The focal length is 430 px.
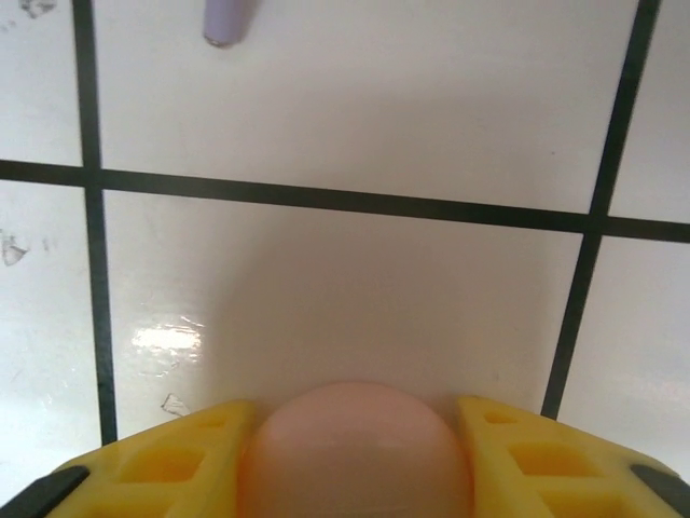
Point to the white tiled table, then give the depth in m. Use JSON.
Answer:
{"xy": [323, 270], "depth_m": 0.087}

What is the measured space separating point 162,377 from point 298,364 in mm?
31

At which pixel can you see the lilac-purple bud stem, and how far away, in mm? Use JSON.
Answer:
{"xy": [229, 19], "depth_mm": 73}

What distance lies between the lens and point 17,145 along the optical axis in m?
0.08

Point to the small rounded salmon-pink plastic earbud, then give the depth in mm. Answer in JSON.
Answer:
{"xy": [356, 469], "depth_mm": 75}

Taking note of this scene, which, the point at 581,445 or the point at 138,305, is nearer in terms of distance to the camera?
the point at 581,445

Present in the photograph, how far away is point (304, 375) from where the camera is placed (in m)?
0.09

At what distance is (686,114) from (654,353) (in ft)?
0.16

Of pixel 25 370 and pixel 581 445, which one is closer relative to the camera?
pixel 581 445

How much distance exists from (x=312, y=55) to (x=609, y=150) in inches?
2.31

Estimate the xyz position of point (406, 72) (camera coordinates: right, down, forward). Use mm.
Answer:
(11, -35, 77)

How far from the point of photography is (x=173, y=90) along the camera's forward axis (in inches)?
3.11

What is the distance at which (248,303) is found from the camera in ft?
0.29

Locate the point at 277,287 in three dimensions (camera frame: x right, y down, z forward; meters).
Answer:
(-0.014, 0.005, 0.088)

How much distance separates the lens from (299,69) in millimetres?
78

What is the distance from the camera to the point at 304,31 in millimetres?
76

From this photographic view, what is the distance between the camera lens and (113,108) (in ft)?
0.26

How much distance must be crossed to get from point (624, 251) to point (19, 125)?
0.399 ft

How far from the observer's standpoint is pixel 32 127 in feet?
0.27
